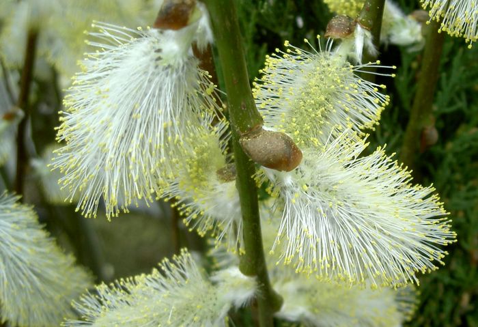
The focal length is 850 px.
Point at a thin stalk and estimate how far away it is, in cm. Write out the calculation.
Position in the image: (26, 109)
Edges: (20, 199), (31, 30)
Apparent size = √((31 − 20)² + (199 − 30)²) = 169 px
Actual size ≈ 3.8 cm
Distance from the camera = focal length × actual size ÷ apparent size = 850 × 3.8 ÷ 169 = 19.1 cm
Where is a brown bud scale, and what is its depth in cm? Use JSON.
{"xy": [271, 149], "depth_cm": 12.3}
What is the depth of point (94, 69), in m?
0.13
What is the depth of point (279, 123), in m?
0.13
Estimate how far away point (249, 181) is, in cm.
13.0
